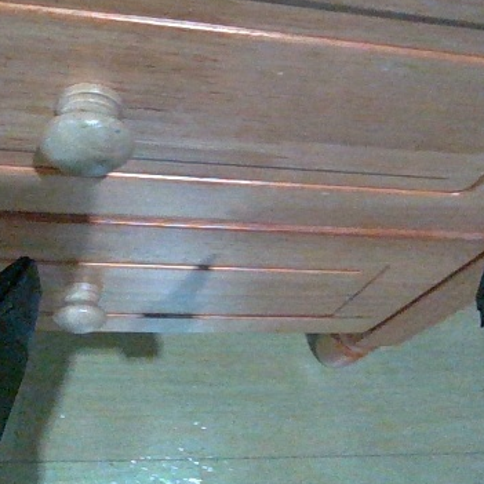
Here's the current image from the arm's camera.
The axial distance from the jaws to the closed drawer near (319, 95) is 6.0 cm.
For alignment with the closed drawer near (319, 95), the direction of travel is right.
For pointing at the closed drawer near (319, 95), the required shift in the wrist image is up.
